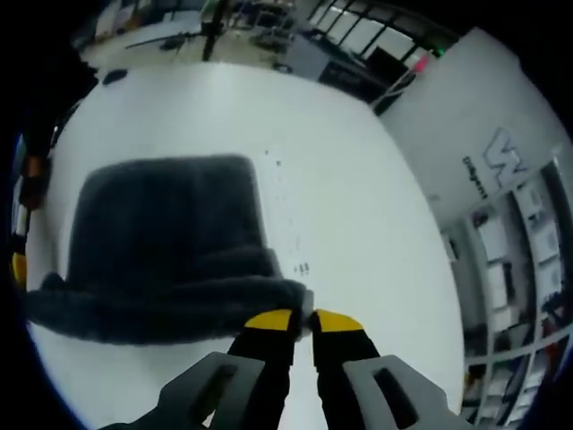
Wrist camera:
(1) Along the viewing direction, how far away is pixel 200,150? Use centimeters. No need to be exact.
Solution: The depth is 29 cm.
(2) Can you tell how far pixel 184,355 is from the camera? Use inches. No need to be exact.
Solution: About 6 in from the camera.
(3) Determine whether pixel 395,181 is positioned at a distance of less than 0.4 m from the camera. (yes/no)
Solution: no
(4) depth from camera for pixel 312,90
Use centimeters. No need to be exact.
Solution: I'd estimate 59 cm.
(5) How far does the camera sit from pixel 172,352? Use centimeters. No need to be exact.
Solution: Maybe 15 cm.
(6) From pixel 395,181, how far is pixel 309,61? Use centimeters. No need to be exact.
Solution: Looks like 211 cm.
